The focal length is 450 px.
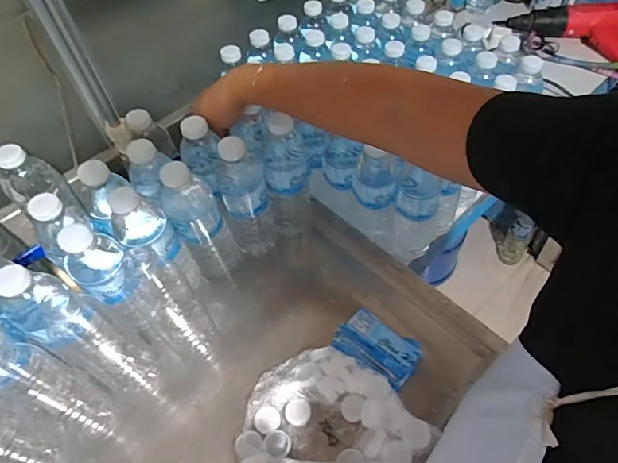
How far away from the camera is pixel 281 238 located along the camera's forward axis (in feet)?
2.250

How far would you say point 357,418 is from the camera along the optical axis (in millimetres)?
533

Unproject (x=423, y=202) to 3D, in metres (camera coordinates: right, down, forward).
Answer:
(0.155, -0.038, 0.594)

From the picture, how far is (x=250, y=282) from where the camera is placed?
0.720 metres

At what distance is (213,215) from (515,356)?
0.389 metres

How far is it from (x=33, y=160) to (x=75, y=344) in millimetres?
229

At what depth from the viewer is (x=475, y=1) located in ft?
3.591

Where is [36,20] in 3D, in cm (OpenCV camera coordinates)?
(-34.4, -26.9, 60.0)

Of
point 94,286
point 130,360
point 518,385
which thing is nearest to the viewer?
point 518,385

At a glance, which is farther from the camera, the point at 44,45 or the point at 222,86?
the point at 44,45

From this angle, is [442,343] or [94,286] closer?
[94,286]

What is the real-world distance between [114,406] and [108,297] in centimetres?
14.8

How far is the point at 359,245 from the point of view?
2.237ft

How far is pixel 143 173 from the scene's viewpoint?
564 mm

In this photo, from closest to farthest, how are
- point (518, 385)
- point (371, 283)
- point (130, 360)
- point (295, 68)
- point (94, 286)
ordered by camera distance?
point (518, 385) → point (295, 68) → point (94, 286) → point (130, 360) → point (371, 283)

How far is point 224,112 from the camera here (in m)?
0.559

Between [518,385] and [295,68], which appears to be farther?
[295,68]

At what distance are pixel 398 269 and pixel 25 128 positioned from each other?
592 mm

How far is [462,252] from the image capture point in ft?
5.259

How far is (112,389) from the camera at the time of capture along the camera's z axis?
571 mm

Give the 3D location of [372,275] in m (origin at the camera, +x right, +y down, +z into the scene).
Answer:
(0.095, 0.066, 0.657)

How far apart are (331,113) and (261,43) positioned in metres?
0.380

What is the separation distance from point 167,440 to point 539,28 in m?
1.114
